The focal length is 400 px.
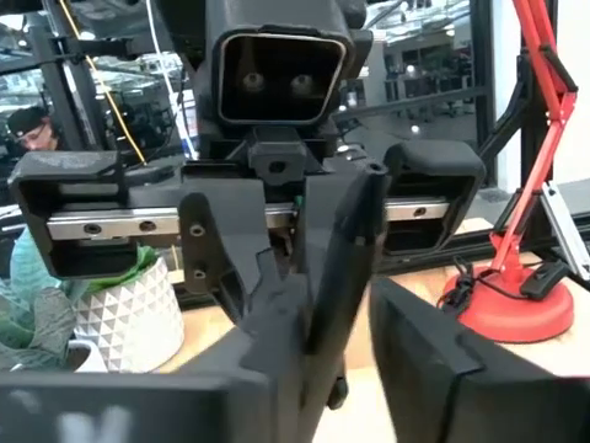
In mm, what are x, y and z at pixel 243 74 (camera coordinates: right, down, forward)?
(-20, -58, 157)

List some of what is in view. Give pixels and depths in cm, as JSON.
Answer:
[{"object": "held pen", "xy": [337, 283], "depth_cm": 8.7}]

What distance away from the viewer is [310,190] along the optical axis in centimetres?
16.5

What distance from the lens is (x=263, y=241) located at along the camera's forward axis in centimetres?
14.8

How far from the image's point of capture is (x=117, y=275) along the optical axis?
7.17 inches

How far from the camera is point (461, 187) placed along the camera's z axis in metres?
0.193

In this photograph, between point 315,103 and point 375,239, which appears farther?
point 315,103

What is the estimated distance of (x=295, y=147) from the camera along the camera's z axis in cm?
17.1

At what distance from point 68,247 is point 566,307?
49.9 cm

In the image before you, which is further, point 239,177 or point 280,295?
point 239,177

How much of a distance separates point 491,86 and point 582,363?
3.517 m

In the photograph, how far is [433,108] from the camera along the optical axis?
3.490 meters

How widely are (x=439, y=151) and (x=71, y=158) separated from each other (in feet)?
0.515

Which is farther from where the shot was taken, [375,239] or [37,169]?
[37,169]

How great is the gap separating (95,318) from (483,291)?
0.471 metres

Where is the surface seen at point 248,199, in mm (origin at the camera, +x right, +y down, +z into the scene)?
(-18, -8, 155)

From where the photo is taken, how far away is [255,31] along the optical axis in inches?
5.50

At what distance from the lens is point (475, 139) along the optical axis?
3494 millimetres
